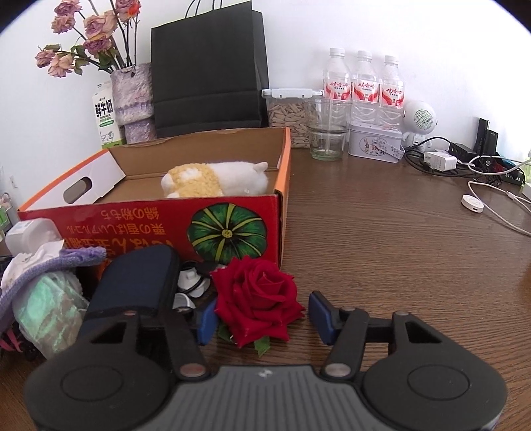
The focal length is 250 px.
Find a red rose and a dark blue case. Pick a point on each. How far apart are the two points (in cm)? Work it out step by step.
Red rose: at (259, 298), depth ~ 12.9 cm
Dark blue case: at (133, 285), depth ~ 13.8 cm
Offset in the image plane ~ 8.0 cm
Depth offset = 13.8 - 12.9 = 0.9 cm
Straight-line distance = sqrt(offset in the image plane**2 + depth offset**2) = sqrt(8.0**2 + 0.9**2) = 8.1 cm
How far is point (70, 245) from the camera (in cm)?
20.3
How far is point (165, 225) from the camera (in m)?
0.18
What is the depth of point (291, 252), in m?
0.22
